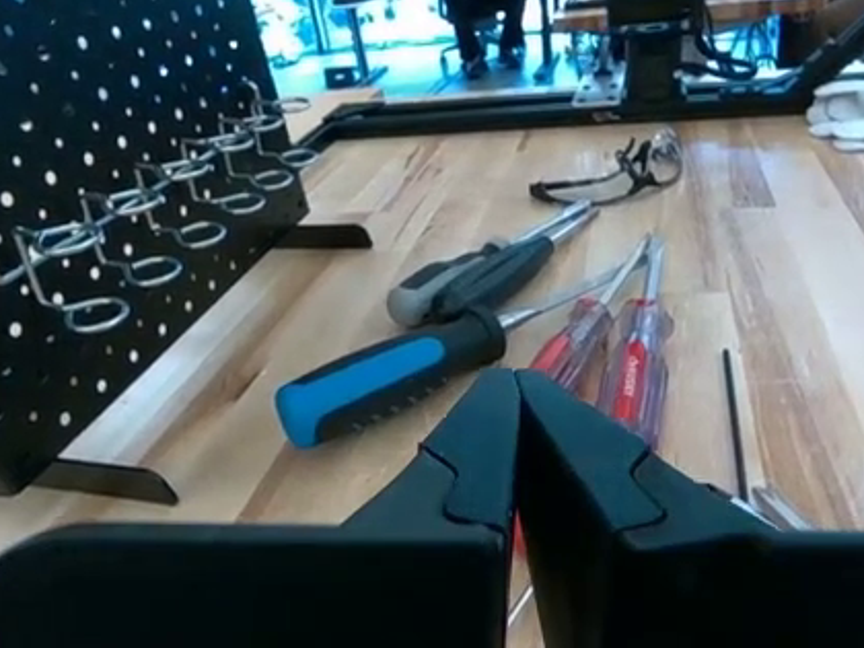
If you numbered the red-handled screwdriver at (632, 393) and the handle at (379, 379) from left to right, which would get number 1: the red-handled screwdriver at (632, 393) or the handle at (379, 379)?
the handle
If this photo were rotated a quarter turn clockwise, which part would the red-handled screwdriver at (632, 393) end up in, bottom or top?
bottom
